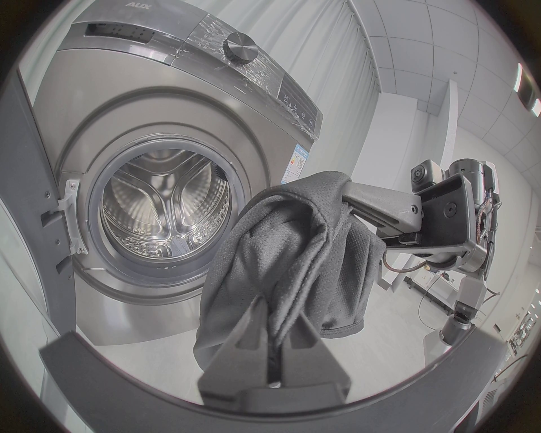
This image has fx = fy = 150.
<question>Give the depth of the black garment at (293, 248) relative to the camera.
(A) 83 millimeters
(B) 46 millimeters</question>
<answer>A</answer>
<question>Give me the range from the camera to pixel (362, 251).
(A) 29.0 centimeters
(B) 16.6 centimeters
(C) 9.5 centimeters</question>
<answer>C</answer>
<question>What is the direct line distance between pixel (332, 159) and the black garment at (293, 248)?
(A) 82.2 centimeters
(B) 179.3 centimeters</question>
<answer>B</answer>
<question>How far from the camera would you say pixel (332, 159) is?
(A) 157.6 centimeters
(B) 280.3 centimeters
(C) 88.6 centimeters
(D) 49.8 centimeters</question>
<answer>A</answer>
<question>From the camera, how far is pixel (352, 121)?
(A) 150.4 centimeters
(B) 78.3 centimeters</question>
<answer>A</answer>
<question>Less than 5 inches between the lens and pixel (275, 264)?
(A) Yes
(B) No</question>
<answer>A</answer>
